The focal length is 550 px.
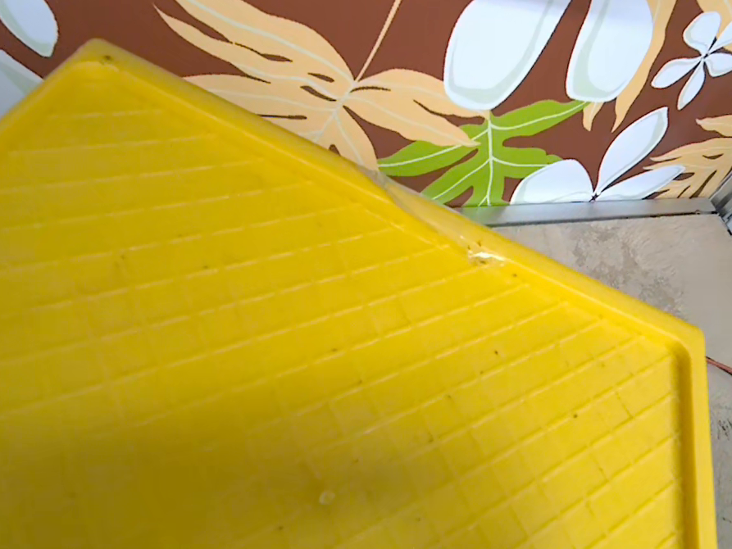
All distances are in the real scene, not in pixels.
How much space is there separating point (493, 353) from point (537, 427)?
22 mm

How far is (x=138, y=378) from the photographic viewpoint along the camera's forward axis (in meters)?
0.12

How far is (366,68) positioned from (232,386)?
1.021ft

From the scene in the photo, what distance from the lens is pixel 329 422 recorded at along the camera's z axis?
5.01 inches

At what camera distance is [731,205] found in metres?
0.65

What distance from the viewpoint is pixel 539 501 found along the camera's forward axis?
126 mm

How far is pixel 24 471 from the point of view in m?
0.11

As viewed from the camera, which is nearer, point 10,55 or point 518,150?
point 10,55

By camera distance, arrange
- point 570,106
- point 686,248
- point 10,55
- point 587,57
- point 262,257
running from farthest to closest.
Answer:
point 686,248 → point 570,106 → point 587,57 → point 10,55 → point 262,257

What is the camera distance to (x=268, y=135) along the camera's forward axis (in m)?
0.17

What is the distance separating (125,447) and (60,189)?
0.06 m

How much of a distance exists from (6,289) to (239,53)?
0.27 m

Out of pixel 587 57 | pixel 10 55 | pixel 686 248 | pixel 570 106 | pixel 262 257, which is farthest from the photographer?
pixel 686 248

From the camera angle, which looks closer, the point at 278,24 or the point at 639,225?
the point at 278,24

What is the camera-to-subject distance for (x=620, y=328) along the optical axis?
16.5 centimetres

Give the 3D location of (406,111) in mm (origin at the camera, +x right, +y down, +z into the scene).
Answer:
(35, -113, 433)

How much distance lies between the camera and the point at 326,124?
0.42 m

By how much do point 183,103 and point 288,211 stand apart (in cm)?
3.9

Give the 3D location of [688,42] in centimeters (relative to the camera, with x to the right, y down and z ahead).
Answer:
(27.6, -18.6, 45.0)

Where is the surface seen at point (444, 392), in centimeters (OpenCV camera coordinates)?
(2.1, 2.9, 13.8)

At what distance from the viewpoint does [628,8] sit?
1.344 ft

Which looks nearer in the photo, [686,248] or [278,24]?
[278,24]

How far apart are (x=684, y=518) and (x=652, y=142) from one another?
50.6 centimetres
